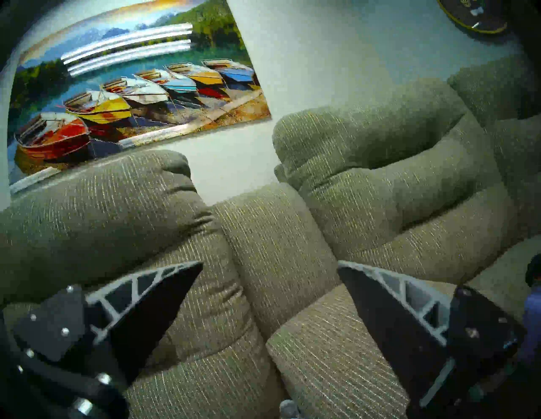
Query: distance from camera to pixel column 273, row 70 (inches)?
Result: 39.2
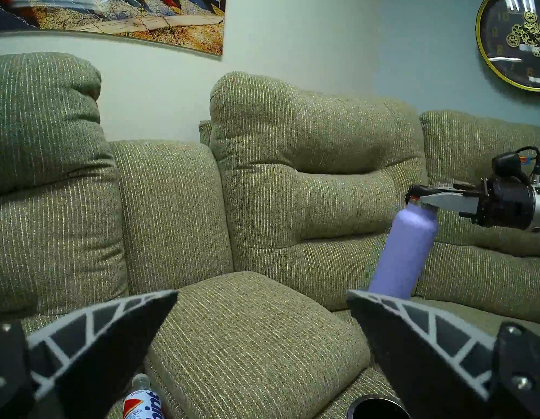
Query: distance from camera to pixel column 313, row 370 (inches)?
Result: 14.1
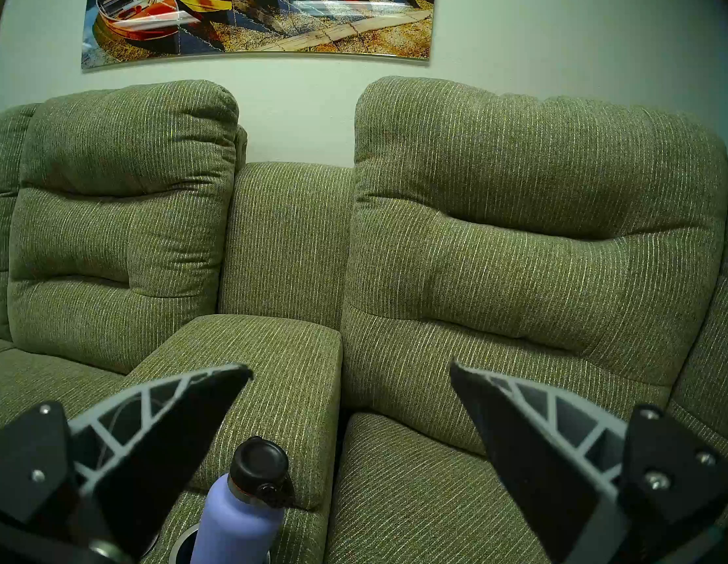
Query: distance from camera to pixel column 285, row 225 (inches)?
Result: 28.2
